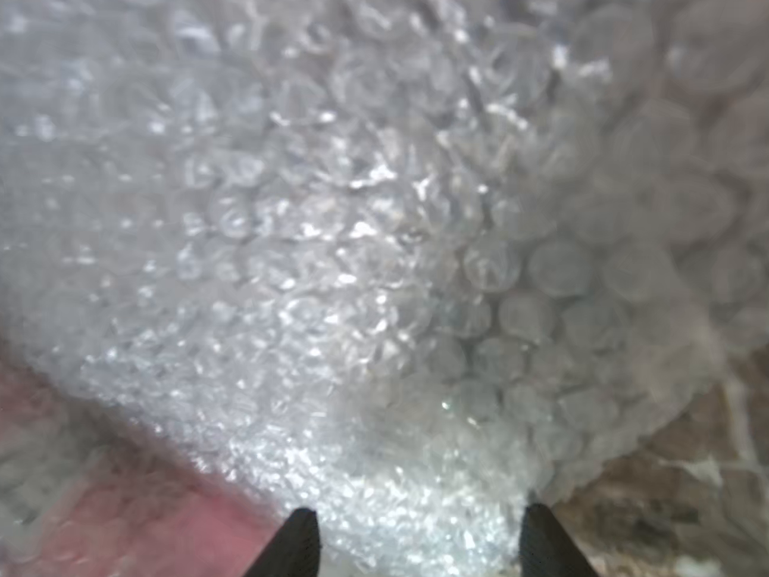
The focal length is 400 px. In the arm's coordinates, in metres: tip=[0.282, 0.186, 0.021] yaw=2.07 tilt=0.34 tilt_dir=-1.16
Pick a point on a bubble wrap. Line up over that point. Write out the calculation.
Bubble wrap: pixel (393, 214)
Going straight down, the gripper lands at: (438, 487)
Gap right in the picture ≈ -0.012 m
Gap up in the picture ≈ 0.067 m
Picture right, in the arm's axes = (cos(yaw), sin(yaw)) = (cos(2.07), sin(2.07)) = (-0.479, 0.878)
Picture up, in the arm's axes = (-sin(yaw), cos(yaw)) = (-0.878, -0.479)
Move = gap right × picture right + gap up × picture up = -0.012 × (-0.479, 0.878) + 0.067 × (-0.878, -0.479) = (-0.053, -0.043) m
Goal = tip + move = (0.282, 0.186) + (-0.053, -0.043) = (0.229, 0.143) m
Distance to move = √((-0.053)² + (-0.043)²) = 0.068 m
Lined up before moving (within 0.02 m)? 0.068 ≥ 0.02, so no
